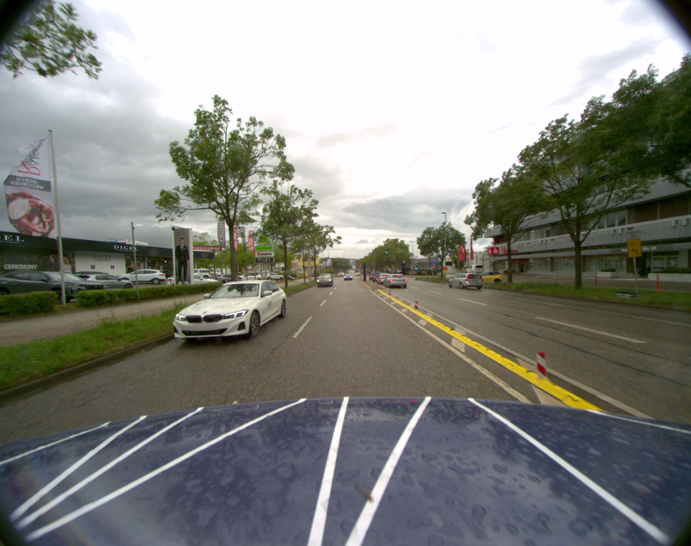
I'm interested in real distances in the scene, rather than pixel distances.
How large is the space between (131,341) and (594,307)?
17.8 m

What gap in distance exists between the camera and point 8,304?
26.8 ft

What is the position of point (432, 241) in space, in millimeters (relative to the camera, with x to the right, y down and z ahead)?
(13385, -5277, 37990)

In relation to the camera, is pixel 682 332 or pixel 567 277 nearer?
pixel 682 332

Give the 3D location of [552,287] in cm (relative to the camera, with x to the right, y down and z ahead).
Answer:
(1603, 95, 1892)

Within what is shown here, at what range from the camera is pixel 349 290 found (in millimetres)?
22442

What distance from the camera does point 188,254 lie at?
19.1m

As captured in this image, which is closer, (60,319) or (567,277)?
(60,319)

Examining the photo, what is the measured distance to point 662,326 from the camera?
7349mm

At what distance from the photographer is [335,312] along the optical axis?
10578 mm

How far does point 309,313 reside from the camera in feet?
34.4

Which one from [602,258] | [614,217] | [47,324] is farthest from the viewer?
[602,258]

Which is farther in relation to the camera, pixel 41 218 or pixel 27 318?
pixel 41 218

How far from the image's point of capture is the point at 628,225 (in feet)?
85.4

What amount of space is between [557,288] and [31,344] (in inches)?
1049

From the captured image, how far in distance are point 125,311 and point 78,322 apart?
2.41 meters

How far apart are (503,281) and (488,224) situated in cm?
720

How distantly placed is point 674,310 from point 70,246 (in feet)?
131

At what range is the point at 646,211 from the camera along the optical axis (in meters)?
24.2

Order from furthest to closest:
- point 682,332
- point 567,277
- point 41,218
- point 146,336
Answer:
point 567,277 → point 41,218 → point 682,332 → point 146,336

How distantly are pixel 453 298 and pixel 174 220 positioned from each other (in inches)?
628

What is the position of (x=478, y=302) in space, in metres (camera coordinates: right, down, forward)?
(7.09, 1.44, 13.09)

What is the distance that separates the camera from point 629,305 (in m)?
11.5
